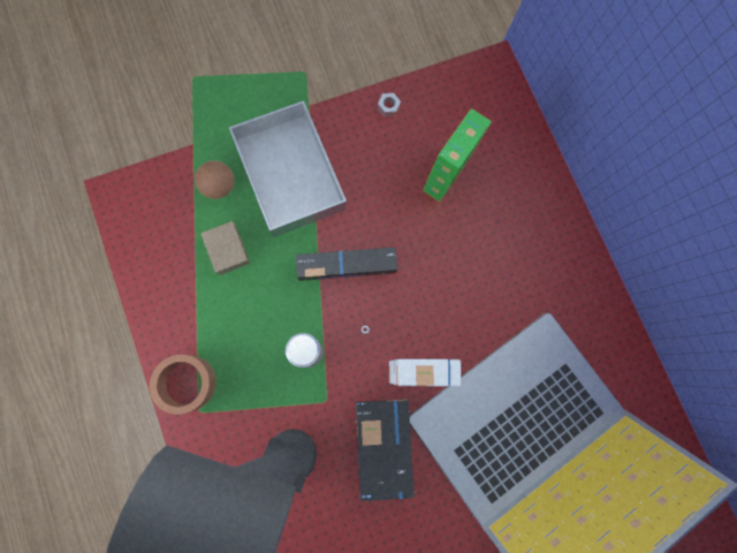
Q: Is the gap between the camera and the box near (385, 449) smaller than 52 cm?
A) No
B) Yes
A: A)
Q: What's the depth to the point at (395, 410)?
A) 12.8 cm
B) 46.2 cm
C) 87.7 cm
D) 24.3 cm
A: C)
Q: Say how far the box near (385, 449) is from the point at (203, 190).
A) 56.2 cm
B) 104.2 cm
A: A)
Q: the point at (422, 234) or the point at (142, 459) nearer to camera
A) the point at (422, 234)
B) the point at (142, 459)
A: A)
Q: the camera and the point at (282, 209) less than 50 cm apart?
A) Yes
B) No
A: B)
